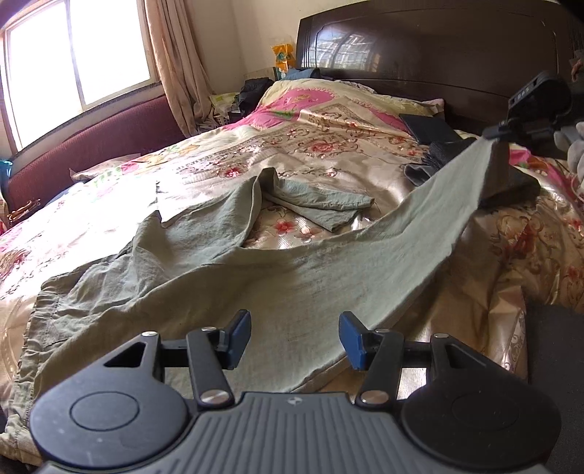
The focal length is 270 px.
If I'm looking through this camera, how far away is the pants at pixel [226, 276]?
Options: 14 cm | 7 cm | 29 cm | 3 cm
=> 29 cm
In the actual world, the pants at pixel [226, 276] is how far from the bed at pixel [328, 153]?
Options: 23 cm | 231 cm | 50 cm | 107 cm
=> 50 cm
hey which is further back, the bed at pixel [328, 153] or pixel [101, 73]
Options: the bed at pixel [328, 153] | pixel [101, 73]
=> pixel [101, 73]
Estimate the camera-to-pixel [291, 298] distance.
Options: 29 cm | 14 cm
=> 29 cm
